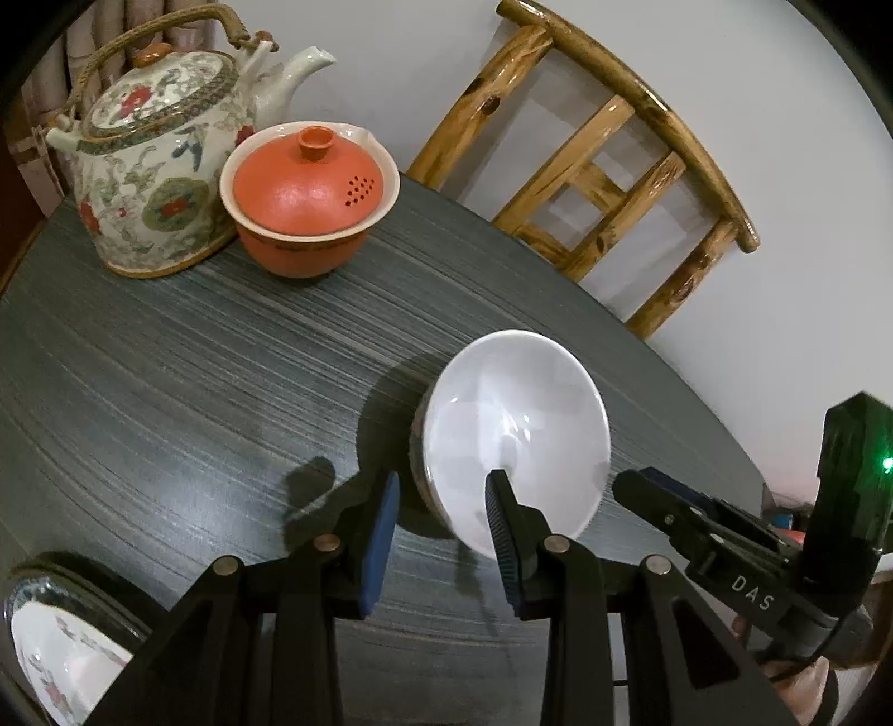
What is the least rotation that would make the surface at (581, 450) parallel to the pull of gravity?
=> 20°
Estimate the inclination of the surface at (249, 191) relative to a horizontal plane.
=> 19°
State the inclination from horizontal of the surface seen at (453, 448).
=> 5°
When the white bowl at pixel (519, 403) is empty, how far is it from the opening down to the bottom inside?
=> 5 cm
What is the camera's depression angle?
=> 60°
